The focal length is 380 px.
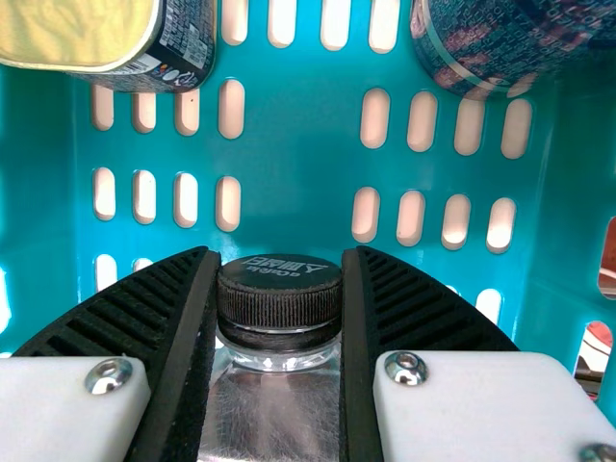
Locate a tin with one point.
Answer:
(76, 30)

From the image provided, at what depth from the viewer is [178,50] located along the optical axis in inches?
4.31

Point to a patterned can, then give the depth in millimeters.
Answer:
(500, 49), 95 millimeters

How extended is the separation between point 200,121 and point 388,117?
7.2 cm

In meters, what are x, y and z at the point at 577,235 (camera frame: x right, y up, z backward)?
(0.092, -0.004, -0.127)

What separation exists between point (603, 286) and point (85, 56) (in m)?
0.17

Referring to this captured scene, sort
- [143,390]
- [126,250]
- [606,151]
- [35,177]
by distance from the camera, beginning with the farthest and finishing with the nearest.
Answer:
[126,250] > [35,177] > [606,151] > [143,390]

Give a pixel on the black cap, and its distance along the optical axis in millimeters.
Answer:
(278, 313), 102 millimeters

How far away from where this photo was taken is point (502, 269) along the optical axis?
0.15 metres

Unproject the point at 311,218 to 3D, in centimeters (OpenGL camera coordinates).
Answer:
(0.1, 0.2, -15.0)

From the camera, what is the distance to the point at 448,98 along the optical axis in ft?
0.46

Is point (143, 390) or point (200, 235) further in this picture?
point (200, 235)

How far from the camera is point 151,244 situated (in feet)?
0.51

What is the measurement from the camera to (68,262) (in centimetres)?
15.7

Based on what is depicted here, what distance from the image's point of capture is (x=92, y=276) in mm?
161

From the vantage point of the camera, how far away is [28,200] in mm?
136

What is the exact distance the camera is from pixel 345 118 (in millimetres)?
142

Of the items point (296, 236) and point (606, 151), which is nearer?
point (606, 151)

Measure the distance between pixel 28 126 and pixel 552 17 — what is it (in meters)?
0.16

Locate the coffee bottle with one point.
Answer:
(276,408)

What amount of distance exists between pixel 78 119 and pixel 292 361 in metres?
0.13
